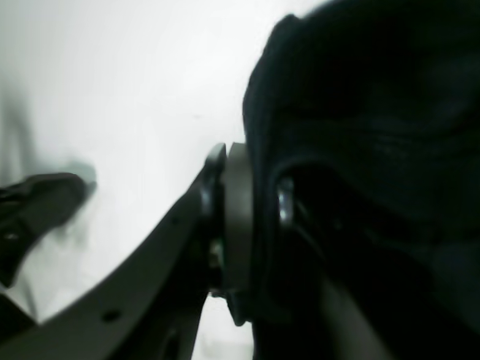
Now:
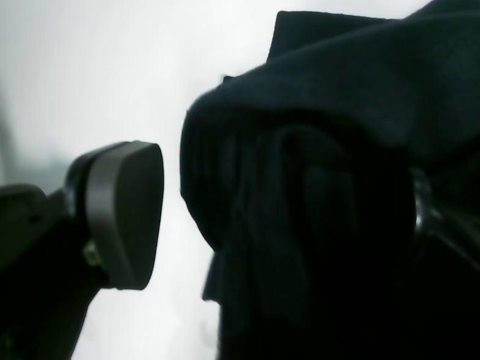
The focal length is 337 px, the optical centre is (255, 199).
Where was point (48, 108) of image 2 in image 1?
[67, 109]
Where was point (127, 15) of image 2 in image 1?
[147, 22]
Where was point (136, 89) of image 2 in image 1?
[156, 91]
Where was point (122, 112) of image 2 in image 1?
[142, 112]
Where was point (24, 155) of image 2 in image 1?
[41, 154]
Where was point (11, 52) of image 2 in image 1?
[28, 55]
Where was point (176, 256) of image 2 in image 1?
hidden
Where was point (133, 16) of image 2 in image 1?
[153, 23]
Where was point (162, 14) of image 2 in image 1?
[181, 21]
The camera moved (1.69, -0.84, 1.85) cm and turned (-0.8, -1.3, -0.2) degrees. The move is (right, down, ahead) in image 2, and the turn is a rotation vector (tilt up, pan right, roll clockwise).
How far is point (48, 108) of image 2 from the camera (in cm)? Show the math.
Same point in image 1: (67, 109)
Lens distortion: small
With the camera's turn undone = (67, 109) rotated by (0.8, 1.3, 0.2) degrees = (77, 104)
Parallax in x = 77 - 48 = 29 px
Pixels from centre = 77 - 255 = -178 px
Depth = (focal length × move right - pixels from centre × move ahead) / parallax = (337 × 1.69 - (-178) × 1.85) / 29 = (569.53 - (-329.3)) / 29 = 898.83 / 29 = 31.0 cm
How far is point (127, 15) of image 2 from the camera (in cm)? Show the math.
Same point in image 1: (147, 22)
Lens distortion: small
With the camera's turn undone = (147, 22) rotated by (0.8, 1.3, 0.2) degrees = (155, 17)
Parallax in x = 155 - 127 = 28 px
Pixels from centre = 155 - 255 = -100 px
Depth = (focal length × move right - pixels from centre × move ahead) / parallax = (337 × 1.69 - (-100) × 1.85) / 28 = (569.53 - (-185)) / 28 = 754.53 / 28 = 26.9 cm
